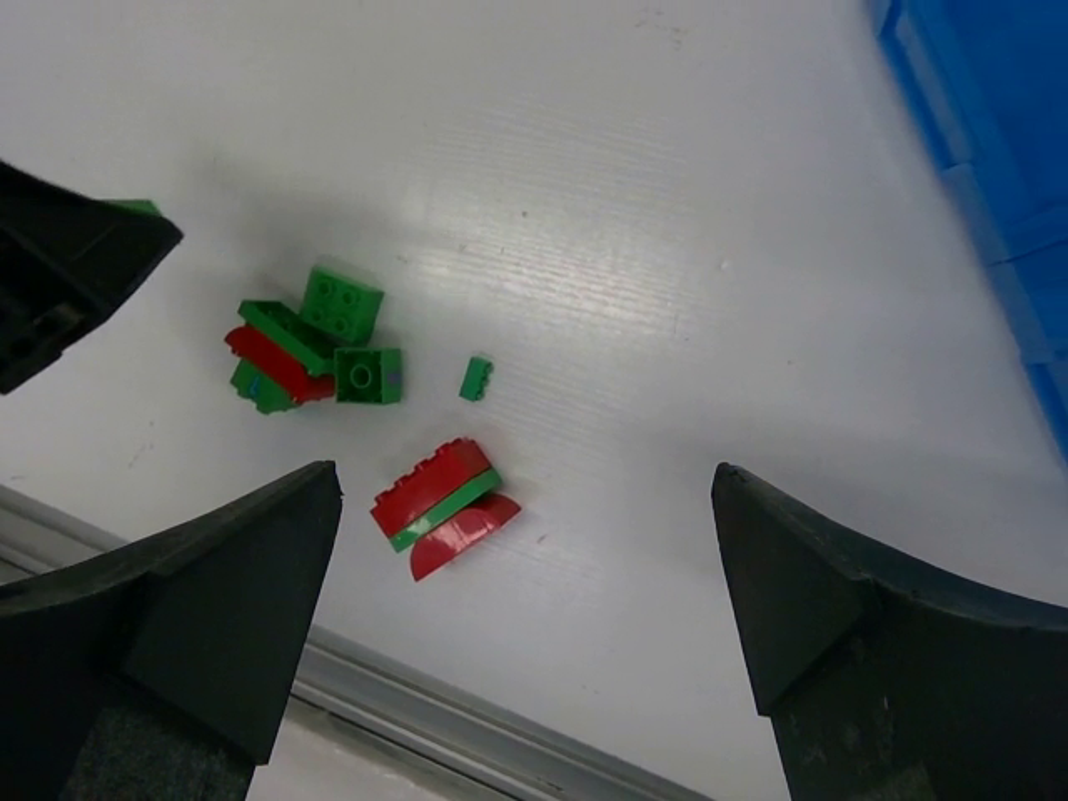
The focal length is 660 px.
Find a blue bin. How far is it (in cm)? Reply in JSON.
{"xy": [998, 166], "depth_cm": 24.5}
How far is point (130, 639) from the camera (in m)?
0.076
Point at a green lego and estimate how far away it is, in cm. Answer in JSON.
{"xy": [339, 304], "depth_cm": 36.8}
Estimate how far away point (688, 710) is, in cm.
35.5
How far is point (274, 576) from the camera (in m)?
0.115
